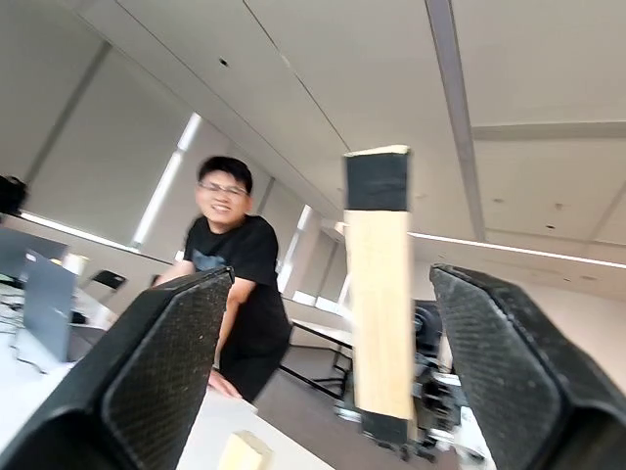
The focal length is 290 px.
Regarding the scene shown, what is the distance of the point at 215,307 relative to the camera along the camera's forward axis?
0.089 m

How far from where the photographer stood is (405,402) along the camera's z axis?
180 mm

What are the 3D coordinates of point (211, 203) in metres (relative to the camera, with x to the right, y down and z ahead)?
(-0.391, -0.180, 1.033)

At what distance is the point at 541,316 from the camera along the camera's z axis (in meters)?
0.062

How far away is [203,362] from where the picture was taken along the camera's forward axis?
3.23 inches

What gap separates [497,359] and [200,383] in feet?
0.241

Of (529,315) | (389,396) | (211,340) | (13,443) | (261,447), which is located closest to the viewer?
(13,443)

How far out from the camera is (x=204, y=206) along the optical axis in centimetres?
104.7

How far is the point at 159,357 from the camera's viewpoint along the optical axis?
0.061 metres

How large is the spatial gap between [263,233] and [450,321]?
1.073m

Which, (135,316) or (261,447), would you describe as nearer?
(135,316)

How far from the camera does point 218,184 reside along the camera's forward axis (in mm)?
1032

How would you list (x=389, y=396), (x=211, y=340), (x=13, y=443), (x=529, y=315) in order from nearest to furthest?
(x=13, y=443) < (x=529, y=315) < (x=211, y=340) < (x=389, y=396)

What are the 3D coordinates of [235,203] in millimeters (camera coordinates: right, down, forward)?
(-317, -185, 1059)

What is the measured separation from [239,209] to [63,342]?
618 millimetres

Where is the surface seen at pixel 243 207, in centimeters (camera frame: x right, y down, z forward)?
(-29.7, -17.6, 109.1)

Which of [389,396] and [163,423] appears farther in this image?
[389,396]

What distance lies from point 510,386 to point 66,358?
1.000 metres

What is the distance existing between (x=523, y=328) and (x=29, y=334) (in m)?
1.187

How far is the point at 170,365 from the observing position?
0.065m

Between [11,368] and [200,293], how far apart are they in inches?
35.22

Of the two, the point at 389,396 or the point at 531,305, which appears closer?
the point at 531,305

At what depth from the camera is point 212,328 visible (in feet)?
0.286
